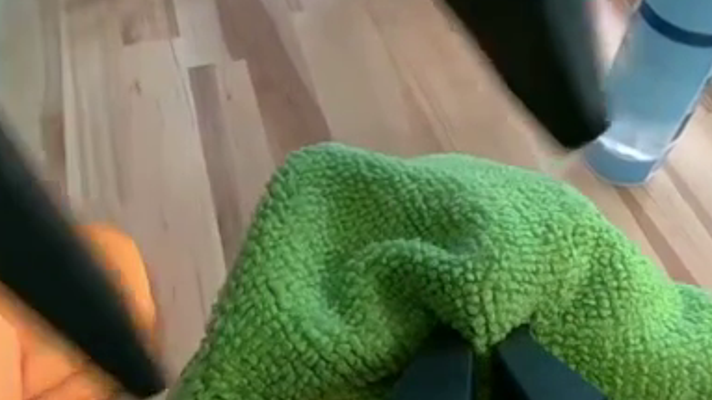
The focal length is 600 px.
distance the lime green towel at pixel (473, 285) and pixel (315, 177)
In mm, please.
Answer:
Just about 36 mm.
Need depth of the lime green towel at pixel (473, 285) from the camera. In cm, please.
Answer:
9.5 cm from the camera.
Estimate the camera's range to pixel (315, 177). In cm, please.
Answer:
Roughly 11.4 cm from the viewpoint.
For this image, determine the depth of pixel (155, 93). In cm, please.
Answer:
It's 47.2 cm away.
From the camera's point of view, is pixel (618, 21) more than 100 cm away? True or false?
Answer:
False
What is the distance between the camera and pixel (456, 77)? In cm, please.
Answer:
It's roughly 47.9 cm from the lens.
